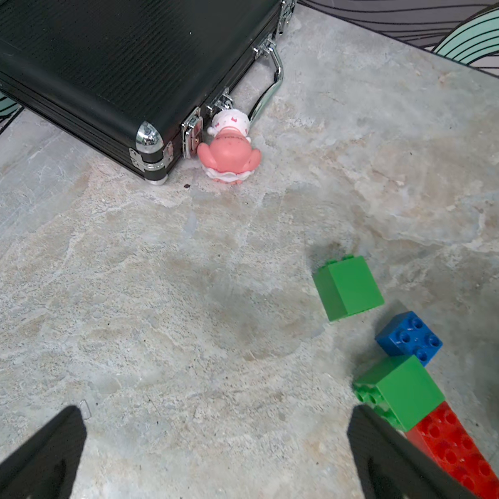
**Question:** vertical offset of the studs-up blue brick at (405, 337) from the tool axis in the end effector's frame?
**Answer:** down by 6.3 cm

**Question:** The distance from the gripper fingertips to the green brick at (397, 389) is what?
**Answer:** 16.4 cm

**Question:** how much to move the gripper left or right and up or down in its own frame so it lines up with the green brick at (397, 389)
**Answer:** right by 12.6 cm / down by 7.7 cm

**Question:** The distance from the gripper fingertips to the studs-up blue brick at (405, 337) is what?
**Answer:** 19.1 cm

